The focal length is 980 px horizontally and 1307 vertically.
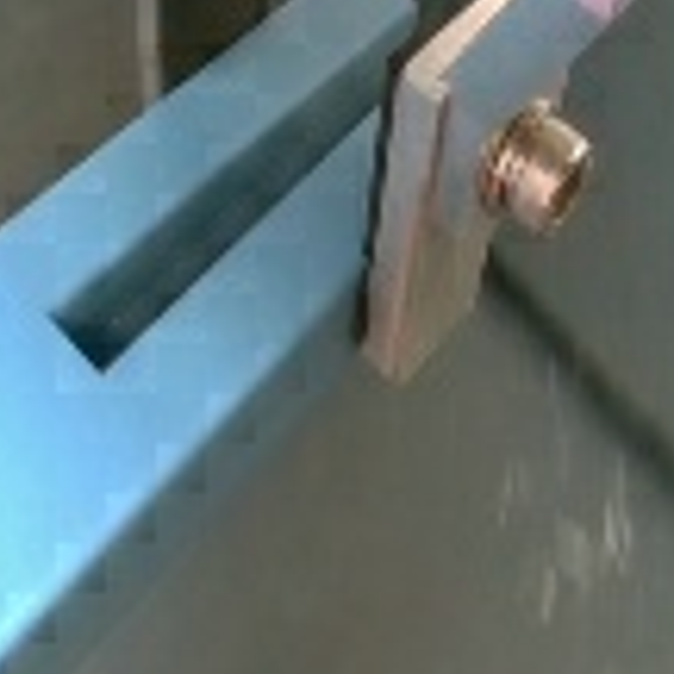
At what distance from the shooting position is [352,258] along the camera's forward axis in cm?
14.0

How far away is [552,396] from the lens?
0.354 m

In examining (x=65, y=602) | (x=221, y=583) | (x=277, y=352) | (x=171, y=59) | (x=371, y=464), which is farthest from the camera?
(x=371, y=464)

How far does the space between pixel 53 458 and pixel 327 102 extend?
68 mm

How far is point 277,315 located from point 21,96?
0.214 metres

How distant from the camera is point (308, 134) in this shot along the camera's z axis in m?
0.159

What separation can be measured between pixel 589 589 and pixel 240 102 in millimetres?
210

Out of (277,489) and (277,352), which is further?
(277,489)

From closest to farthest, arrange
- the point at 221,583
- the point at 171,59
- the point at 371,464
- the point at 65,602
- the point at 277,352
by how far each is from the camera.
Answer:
1. the point at 65,602
2. the point at 277,352
3. the point at 171,59
4. the point at 221,583
5. the point at 371,464

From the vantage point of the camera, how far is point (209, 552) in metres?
0.315

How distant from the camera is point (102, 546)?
0.113 metres

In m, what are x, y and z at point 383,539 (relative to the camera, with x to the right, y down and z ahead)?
(0.015, 0.050, 0.321)

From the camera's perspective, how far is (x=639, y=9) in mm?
352

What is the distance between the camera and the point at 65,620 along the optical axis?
0.366 ft

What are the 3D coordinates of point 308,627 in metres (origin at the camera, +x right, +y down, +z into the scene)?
(-0.009, 0.068, 0.304)

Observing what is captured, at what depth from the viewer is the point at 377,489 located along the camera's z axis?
331mm

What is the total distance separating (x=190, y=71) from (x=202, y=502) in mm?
57

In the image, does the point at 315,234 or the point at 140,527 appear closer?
the point at 140,527

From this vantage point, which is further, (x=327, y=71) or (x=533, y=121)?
(x=327, y=71)

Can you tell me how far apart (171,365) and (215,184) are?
2.7 centimetres

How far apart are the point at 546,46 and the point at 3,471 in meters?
0.074

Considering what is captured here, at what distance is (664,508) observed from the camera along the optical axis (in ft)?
1.097

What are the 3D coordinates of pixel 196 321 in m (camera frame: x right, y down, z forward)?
(-0.019, -0.001, 0.130)
